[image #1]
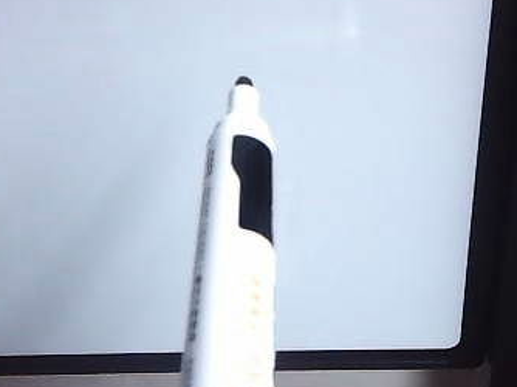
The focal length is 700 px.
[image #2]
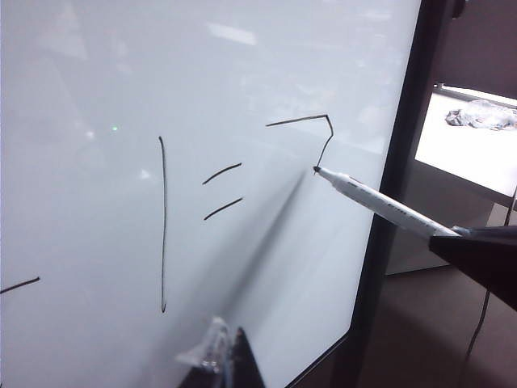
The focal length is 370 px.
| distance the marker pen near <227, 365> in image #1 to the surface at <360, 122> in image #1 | 28cm |
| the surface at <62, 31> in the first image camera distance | 36cm |
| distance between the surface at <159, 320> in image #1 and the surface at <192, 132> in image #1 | 14cm |
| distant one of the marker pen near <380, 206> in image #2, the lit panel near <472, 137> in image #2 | the lit panel |
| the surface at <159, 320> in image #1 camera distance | 45cm |
